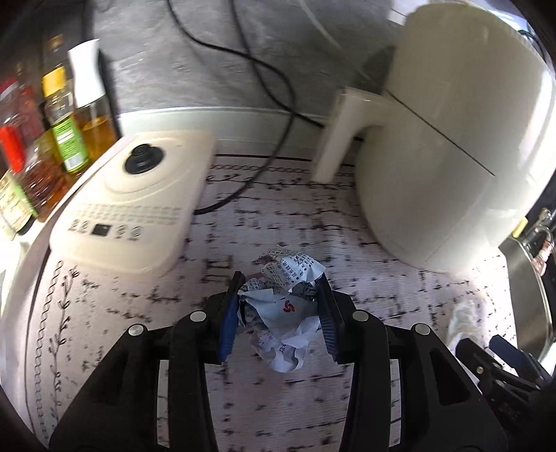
### Of the spot at (191, 153) and the spot at (190, 122), is the latter farther from the camera? Write 1 for yes and 0 for no.
1

### I want to know how far the spot at (315, 53) is from the camera. Reply in plain English.
The z-distance from the camera to the spot at (315, 53) is 22.3 cm.

### What distance is the spot at (105, 250) from the camera at? Reply in plain English.
Relative to the camera, the spot at (105, 250) sits at a depth of 13.9 cm.

### Distance of the spot at (343, 137) from the lens? Reply in plain English.
Along the camera's viewing axis, the spot at (343, 137) is 18.7 cm out.

### Depth estimate for the spot at (204, 280), please. Reply in plain English.
The camera is separated from the spot at (204, 280) by 16.8 cm.

### Tell me how far into the scene the spot at (187, 325) sits, measured from the camera. Reply in plain English.
The spot at (187, 325) lies at roughly 6.8 cm from the camera.

### If you measured straight from the spot at (343, 137) to the spot at (187, 325) with a ruler, what would you get? Reply in plain English.
The direct distance between the spot at (343, 137) and the spot at (187, 325) works out to 19.4 cm.

